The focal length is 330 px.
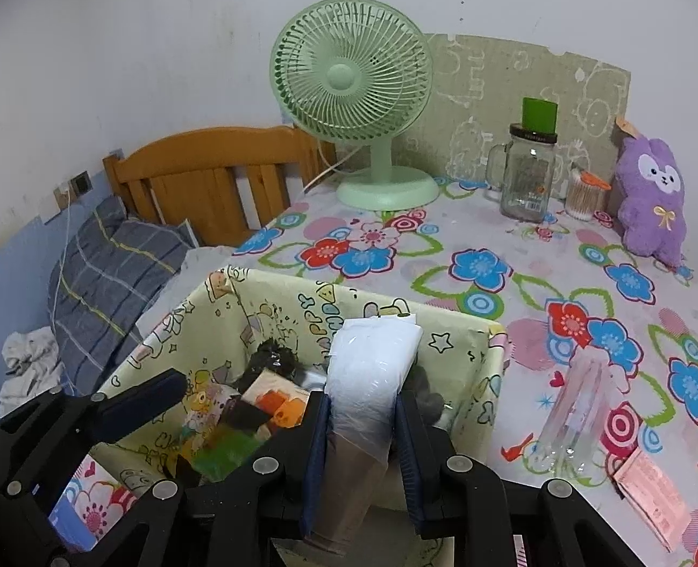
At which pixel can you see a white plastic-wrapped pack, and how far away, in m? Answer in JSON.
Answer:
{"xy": [371, 364], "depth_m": 0.118}

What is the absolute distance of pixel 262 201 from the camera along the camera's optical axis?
2.594ft

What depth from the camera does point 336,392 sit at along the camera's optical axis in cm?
11.5

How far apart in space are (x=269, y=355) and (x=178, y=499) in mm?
173

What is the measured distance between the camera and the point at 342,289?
192 mm

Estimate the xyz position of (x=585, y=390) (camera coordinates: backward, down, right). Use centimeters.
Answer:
(-19.5, 7.7, 18.0)

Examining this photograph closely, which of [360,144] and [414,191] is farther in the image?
[414,191]

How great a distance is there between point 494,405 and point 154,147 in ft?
3.486

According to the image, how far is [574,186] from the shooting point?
0.432 meters

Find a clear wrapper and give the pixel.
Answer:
[578, 407]

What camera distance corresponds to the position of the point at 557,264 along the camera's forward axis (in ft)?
1.163

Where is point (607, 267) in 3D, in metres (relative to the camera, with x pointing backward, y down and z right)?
(-0.341, -0.031, 0.341)

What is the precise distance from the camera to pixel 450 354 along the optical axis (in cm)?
17.6

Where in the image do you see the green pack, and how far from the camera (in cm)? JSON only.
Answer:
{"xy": [232, 446], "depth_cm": 15.1}

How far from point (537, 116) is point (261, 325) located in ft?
1.403

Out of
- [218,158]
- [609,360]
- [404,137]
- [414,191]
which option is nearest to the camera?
[609,360]

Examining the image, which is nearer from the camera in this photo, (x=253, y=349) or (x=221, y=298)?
(x=221, y=298)

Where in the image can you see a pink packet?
(654, 499)

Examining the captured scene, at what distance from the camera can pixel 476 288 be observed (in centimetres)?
33.1

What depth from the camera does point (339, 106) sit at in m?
0.376

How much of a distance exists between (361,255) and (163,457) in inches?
12.05
